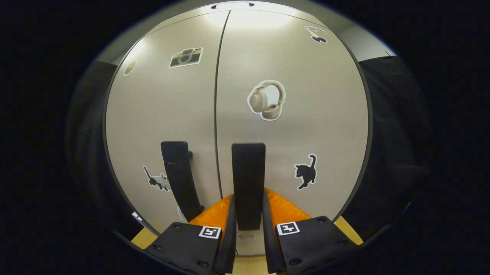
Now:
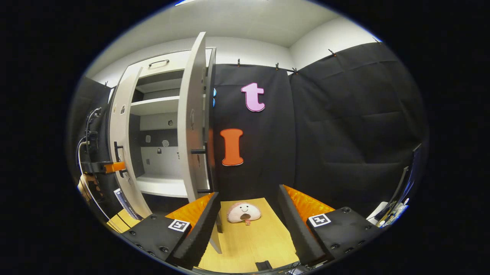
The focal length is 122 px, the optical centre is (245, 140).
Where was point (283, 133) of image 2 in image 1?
hidden
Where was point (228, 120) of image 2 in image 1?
hidden
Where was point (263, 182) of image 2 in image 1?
hidden
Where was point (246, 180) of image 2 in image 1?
hidden
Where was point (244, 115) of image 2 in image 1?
hidden
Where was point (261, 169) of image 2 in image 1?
hidden
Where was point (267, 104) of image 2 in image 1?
hidden
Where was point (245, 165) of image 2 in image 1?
hidden
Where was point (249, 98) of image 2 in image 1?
hidden
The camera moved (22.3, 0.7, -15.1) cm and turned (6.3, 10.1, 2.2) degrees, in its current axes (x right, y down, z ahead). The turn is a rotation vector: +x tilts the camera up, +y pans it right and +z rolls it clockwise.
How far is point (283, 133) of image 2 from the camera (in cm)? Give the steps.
In image 1: hidden, so can't triangulate
Depth ≈ 98.3 cm
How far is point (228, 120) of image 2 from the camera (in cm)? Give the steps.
In image 1: hidden, so can't triangulate
Depth ≈ 89.8 cm
